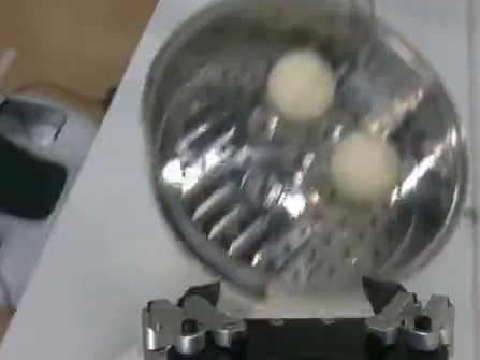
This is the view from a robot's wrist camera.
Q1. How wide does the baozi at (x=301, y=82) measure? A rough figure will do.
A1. 7cm, roughly.

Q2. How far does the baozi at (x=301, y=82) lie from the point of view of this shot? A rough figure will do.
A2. 35cm from the camera.

